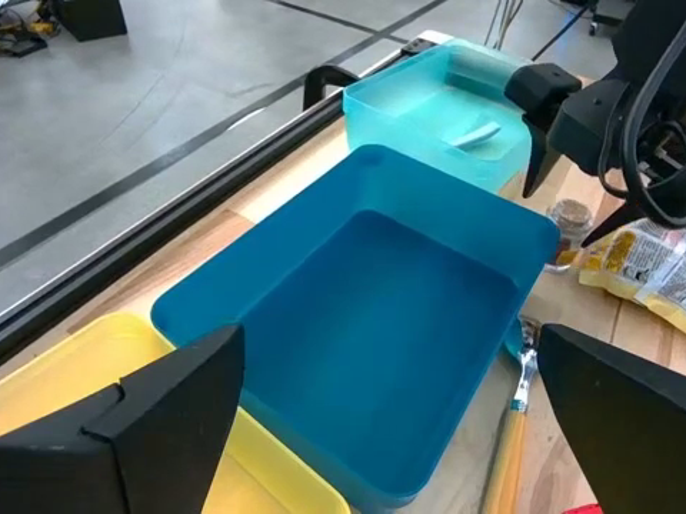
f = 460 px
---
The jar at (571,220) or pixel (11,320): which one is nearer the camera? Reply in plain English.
It looks like pixel (11,320) is nearer.
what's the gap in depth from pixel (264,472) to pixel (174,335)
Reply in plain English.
That's about 4.6 cm.
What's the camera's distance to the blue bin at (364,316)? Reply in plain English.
About 36.7 cm.
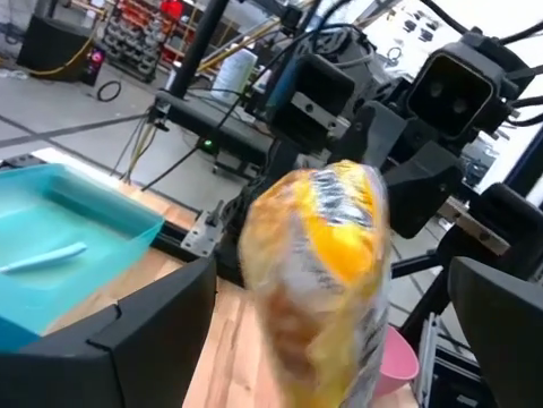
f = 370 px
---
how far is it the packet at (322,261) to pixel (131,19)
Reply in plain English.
587.5 cm
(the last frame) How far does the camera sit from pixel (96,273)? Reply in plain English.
44.2 cm.
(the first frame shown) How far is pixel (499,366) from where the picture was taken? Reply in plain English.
It's 34.3 cm away.
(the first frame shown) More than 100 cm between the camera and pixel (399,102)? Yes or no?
No
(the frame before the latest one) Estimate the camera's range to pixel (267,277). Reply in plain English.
Estimated at 36.9 cm.
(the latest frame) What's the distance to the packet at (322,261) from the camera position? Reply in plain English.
Roughly 9.9 cm from the viewpoint.
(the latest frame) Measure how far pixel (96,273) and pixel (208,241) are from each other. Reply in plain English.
Roughly 25.4 cm in a straight line.
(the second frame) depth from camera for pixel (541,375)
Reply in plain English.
The depth is 6.7 cm.
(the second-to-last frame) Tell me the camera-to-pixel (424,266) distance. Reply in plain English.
I'd say 40.9 cm.
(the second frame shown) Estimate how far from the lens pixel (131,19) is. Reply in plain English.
About 508.3 cm from the camera.
